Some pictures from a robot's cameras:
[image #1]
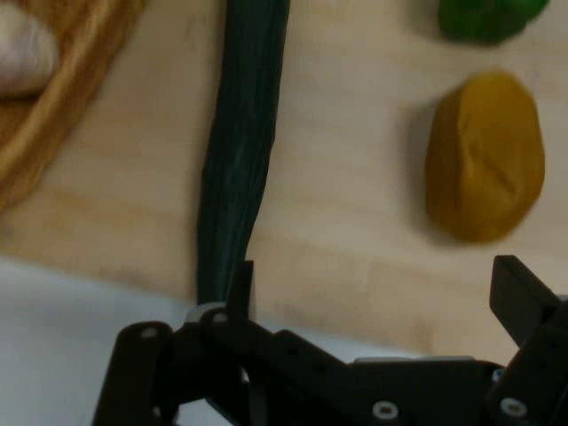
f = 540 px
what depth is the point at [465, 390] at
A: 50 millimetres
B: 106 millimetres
B: 106 millimetres
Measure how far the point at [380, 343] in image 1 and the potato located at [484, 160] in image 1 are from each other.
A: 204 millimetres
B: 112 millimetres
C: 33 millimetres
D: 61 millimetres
B: 112 millimetres
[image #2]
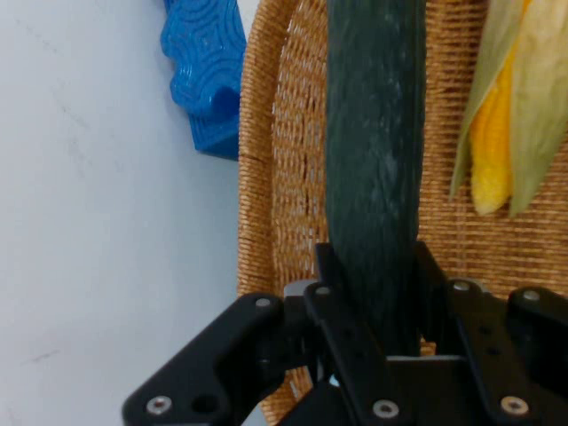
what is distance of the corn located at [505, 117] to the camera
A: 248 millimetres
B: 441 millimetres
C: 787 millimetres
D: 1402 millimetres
A: 248 millimetres
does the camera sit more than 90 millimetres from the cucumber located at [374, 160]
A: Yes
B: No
A: Yes
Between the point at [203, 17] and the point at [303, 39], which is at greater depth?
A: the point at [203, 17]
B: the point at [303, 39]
A: the point at [203, 17]
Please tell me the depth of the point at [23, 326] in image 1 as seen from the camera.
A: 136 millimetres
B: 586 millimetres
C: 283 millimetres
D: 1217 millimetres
C: 283 millimetres
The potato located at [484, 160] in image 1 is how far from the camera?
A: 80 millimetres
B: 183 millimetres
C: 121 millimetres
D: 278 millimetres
D: 278 millimetres
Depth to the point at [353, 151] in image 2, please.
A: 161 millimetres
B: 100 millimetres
A: 161 millimetres
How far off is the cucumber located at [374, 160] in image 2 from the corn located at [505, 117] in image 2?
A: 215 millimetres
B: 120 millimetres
B: 120 millimetres
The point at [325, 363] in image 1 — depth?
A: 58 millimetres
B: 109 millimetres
B: 109 millimetres
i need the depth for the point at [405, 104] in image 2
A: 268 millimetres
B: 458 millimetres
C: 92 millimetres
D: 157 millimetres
D: 157 millimetres
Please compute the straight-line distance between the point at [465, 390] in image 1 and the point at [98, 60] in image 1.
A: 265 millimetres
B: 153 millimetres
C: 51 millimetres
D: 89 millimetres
A: 265 millimetres
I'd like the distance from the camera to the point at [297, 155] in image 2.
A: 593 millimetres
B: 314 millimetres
B: 314 millimetres
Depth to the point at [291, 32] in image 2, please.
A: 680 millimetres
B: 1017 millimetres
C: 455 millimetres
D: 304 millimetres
D: 304 millimetres
